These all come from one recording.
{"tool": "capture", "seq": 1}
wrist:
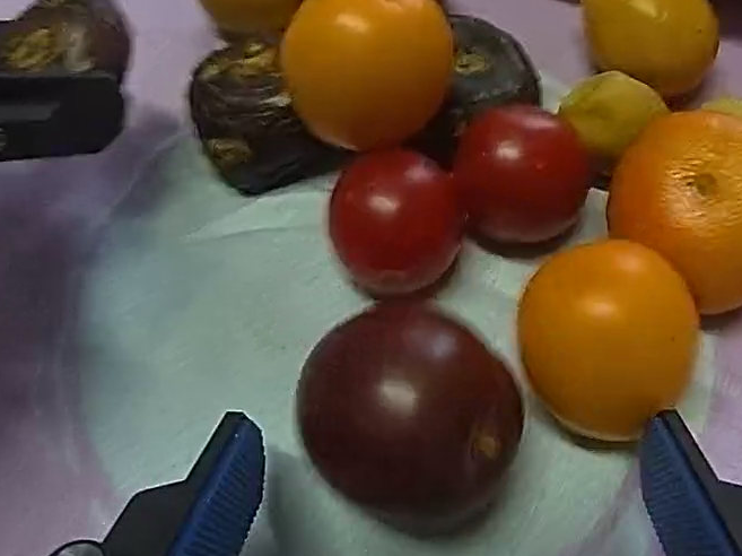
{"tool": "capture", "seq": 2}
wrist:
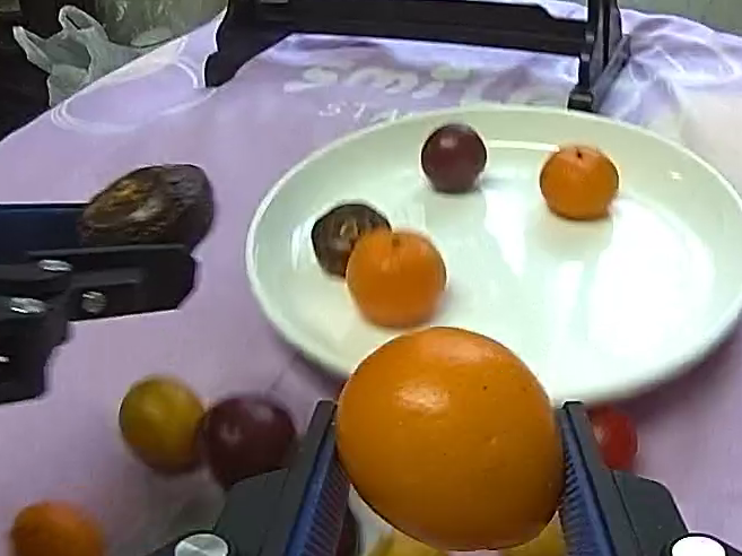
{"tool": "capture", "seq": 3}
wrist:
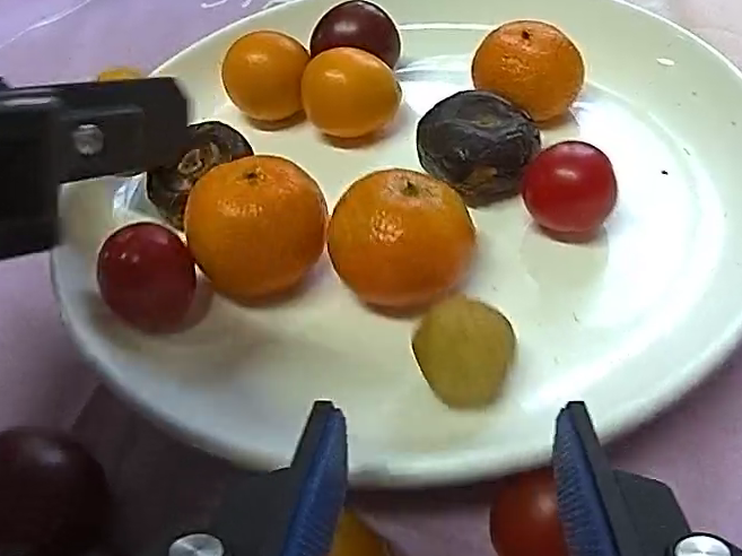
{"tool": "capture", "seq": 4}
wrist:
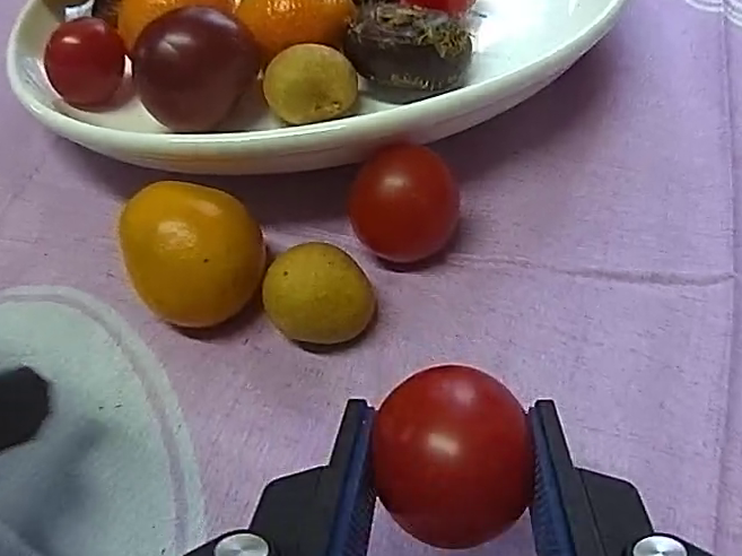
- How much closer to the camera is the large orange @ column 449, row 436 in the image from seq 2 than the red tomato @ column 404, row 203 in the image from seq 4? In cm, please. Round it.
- 8cm.
